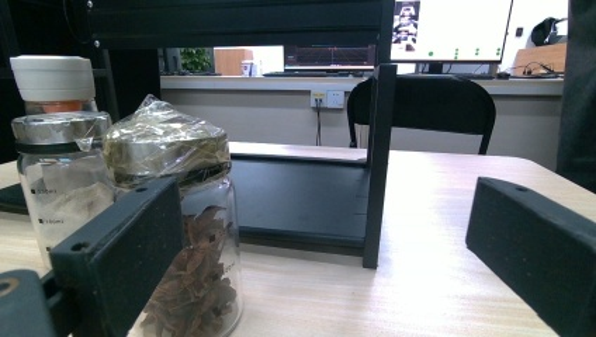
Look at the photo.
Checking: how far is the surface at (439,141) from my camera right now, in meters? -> 1.658
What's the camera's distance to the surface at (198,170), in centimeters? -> 15.2
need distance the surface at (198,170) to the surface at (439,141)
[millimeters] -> 1723
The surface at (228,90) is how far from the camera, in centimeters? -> 184.0
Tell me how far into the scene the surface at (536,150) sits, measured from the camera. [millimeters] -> 1567
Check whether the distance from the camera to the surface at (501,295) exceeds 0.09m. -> Yes.
